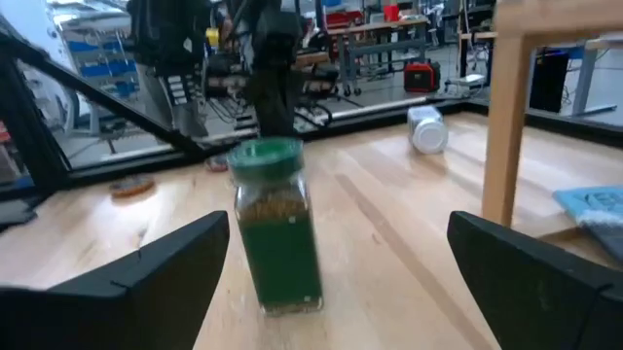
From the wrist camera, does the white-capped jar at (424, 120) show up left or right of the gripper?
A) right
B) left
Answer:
A
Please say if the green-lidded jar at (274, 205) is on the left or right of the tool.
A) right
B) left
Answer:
B
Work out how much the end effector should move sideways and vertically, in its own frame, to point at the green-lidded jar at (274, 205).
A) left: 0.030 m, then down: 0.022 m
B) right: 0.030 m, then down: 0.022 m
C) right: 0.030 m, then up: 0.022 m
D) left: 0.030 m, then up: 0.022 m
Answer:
A
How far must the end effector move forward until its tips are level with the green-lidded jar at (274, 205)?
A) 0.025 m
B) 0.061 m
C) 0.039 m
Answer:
B
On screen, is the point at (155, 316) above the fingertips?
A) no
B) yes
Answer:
A
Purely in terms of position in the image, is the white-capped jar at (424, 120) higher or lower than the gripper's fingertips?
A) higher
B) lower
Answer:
A
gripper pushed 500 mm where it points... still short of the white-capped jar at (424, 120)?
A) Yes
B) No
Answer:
B
